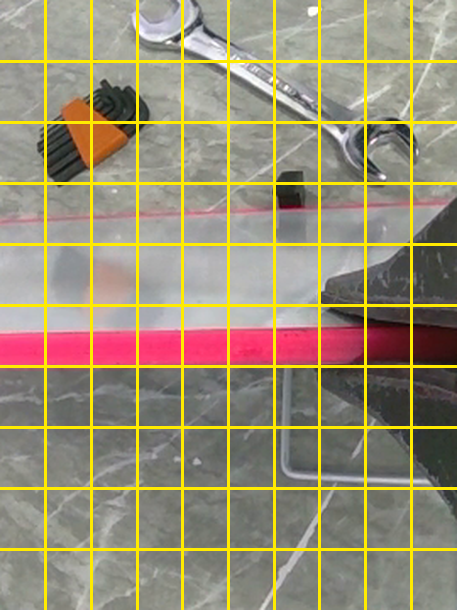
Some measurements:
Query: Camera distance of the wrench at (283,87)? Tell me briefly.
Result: Approximately 46.7 cm.
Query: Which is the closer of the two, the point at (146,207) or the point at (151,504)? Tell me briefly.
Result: The point at (151,504) is closest.
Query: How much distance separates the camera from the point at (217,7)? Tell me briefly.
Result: The point at (217,7) sits about 50.4 cm away.
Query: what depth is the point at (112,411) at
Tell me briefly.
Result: Close to 41.2 cm.
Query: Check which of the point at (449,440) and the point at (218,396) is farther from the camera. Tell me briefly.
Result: the point at (218,396)
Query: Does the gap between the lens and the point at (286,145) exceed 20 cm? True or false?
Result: true
